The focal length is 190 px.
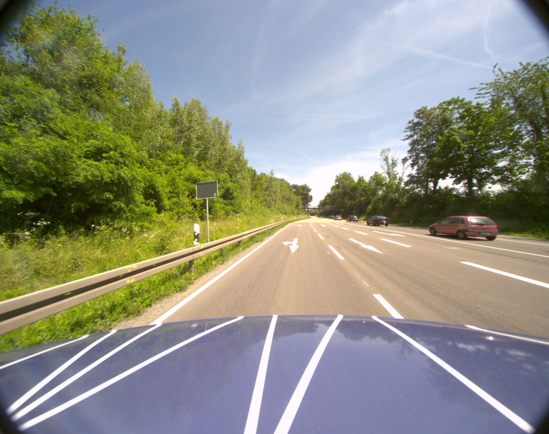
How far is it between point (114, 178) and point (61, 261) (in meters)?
2.95

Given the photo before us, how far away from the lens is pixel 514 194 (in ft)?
61.7

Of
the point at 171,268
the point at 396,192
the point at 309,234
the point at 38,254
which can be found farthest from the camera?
the point at 396,192

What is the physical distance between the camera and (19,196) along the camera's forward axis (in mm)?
4766

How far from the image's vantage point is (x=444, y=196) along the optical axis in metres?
28.9

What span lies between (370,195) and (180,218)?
60546 mm

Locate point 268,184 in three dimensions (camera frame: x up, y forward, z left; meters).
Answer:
(8.92, 49.64, 1.91)

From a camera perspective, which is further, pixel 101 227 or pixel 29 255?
pixel 101 227

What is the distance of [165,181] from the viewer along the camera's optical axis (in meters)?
11.9

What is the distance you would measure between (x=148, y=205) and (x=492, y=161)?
34.1 meters

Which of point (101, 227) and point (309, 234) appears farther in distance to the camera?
point (309, 234)

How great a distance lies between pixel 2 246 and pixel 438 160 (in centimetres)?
3876

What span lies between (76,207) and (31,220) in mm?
1030

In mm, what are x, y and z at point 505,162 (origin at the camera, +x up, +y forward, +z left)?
(6434, 21823, -26030)

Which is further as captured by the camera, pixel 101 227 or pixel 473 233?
pixel 473 233

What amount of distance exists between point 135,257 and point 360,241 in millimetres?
11547

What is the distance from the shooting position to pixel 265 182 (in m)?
59.7

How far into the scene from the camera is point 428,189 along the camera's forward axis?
33480 millimetres

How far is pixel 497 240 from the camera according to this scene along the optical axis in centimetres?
959

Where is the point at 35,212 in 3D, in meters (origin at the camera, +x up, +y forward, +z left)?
(0.22, 6.28, 7.83)

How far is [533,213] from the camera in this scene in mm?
16999

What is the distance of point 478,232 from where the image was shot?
33.6 feet

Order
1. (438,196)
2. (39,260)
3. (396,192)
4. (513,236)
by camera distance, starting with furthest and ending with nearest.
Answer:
(396,192), (438,196), (513,236), (39,260)
